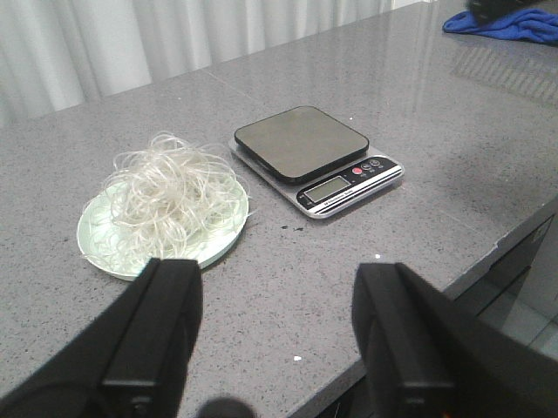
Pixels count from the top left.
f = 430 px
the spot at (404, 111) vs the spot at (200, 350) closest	the spot at (200, 350)
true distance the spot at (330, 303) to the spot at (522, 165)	0.333 m
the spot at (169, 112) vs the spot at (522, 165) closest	the spot at (522, 165)
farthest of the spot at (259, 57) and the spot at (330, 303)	the spot at (259, 57)
